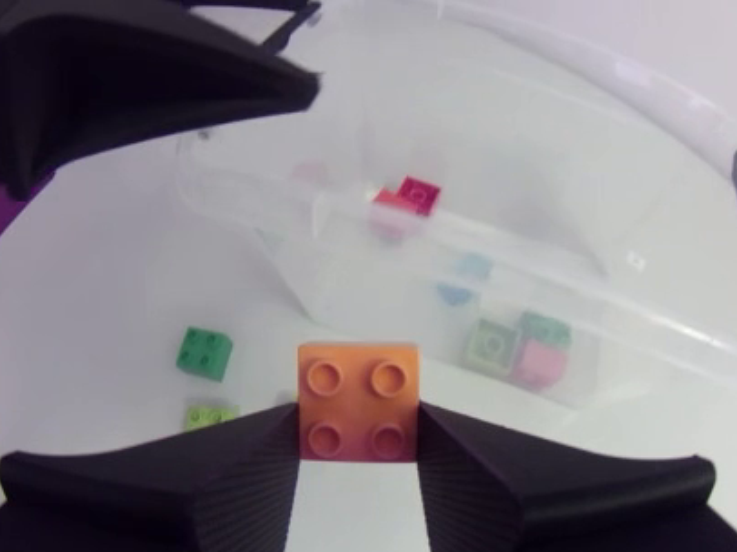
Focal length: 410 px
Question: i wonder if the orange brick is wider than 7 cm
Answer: No

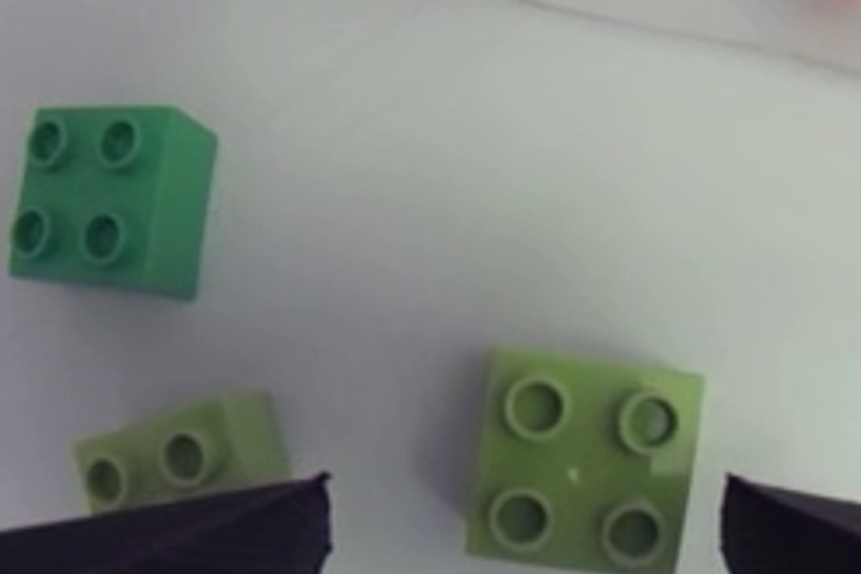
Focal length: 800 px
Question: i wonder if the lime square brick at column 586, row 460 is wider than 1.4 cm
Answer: Yes

